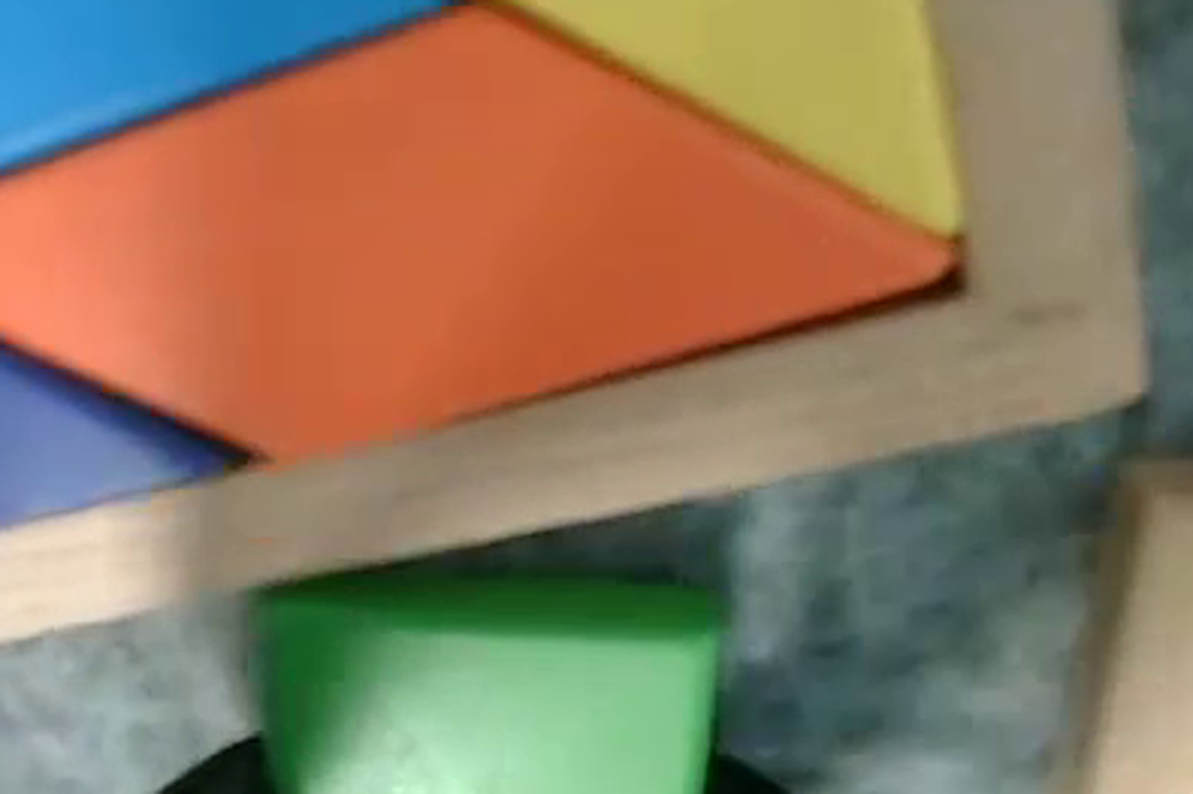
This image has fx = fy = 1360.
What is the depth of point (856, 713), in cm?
11.5
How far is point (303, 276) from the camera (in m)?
0.093
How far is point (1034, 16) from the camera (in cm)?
8.1
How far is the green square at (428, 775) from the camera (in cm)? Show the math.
Physical span ≈ 3.4 cm
Endpoints: (273, 767), (701, 790)
Span in the image = √((701 − 273)² + (790 − 767)²) = 429 px
Depth = focal length × physical span ÷ span in the image = 1360 × 3.4 ÷ 429 = 10.8 cm
